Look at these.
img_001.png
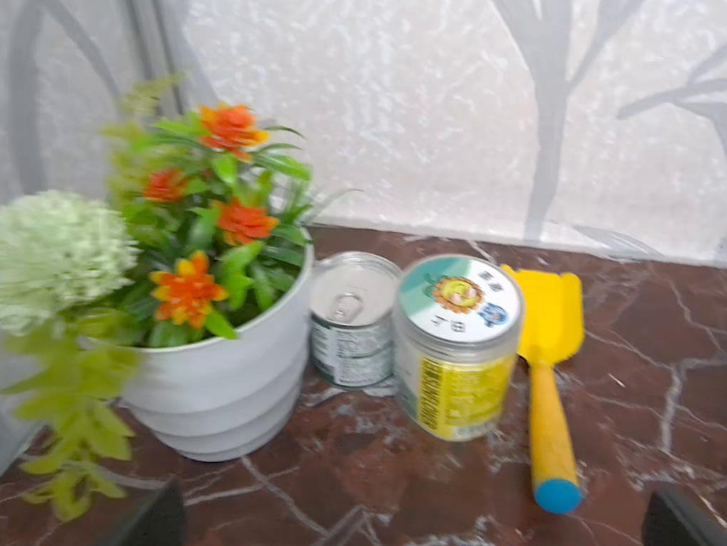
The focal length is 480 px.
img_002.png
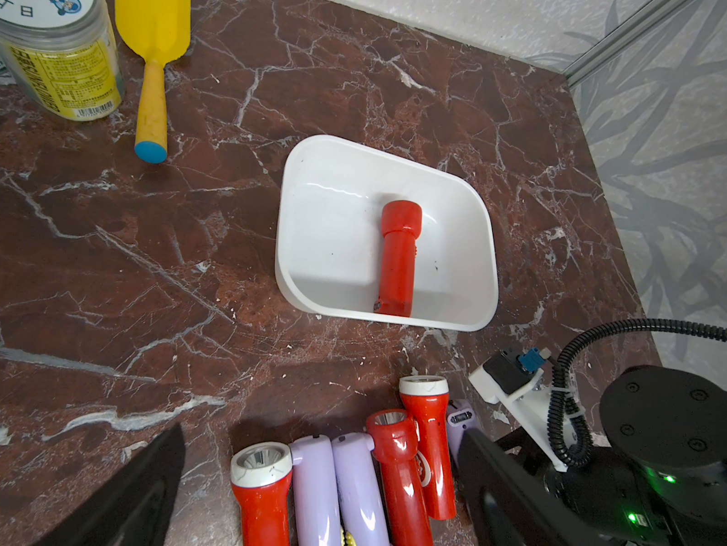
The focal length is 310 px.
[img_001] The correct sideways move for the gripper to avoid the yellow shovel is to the left.
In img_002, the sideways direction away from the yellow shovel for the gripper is right.
